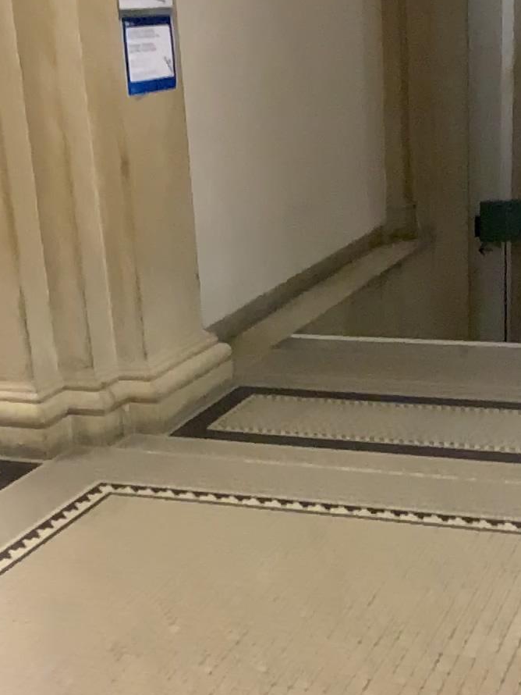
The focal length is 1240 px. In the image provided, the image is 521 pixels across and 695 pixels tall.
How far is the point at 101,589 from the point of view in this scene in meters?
3.63

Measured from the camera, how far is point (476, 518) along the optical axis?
12.9ft

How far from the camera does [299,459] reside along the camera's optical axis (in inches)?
178

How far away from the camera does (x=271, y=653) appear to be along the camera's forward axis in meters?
3.18

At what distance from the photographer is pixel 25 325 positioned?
4.91m

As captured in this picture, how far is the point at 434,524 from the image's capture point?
3916 millimetres

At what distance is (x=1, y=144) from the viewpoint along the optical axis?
4670mm

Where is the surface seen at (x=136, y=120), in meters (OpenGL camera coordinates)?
(-0.48, 0.88, -4.90)

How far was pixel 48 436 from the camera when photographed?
4.95 metres

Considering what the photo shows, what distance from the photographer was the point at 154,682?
3.07 m
